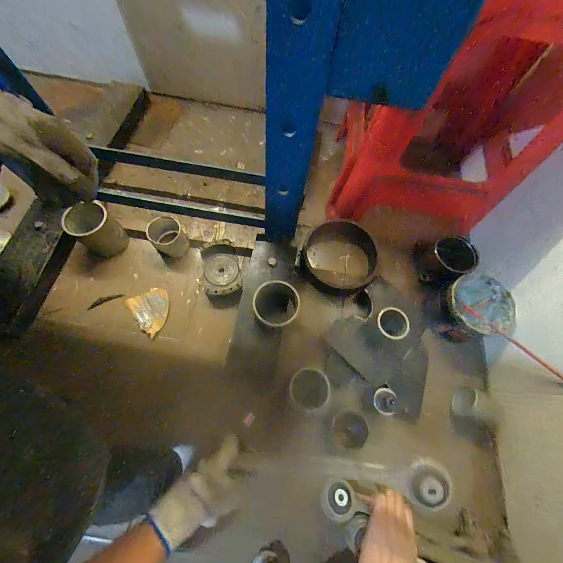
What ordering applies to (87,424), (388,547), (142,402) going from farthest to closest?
(142,402) > (87,424) > (388,547)

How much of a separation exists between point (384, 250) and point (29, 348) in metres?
0.754

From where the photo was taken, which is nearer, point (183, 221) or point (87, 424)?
point (87, 424)

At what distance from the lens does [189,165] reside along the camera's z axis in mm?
604

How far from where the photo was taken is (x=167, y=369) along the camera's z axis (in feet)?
1.689

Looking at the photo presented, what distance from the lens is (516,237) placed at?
56.8 centimetres

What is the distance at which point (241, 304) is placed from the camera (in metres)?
0.572

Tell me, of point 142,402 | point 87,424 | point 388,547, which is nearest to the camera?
point 388,547

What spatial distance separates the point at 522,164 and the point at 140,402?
848mm

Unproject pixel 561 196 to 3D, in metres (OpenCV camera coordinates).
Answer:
(0.547, -0.165, 0.492)

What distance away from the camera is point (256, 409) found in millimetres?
500

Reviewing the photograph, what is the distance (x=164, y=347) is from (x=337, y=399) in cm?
37.2

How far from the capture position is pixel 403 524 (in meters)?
0.384

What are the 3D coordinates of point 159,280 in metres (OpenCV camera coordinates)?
(-0.289, -0.003, 0.597)

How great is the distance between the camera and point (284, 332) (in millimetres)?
551

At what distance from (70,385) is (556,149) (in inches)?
37.74

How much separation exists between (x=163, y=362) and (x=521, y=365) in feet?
2.290

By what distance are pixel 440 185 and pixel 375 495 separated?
0.575 meters

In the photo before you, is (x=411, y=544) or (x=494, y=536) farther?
(x=494, y=536)

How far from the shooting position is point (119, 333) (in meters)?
0.538

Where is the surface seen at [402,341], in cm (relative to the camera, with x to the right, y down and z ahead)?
(26.0, 12.9, 54.1)

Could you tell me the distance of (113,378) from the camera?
48.2cm

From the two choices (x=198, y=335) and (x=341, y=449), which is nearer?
(x=341, y=449)
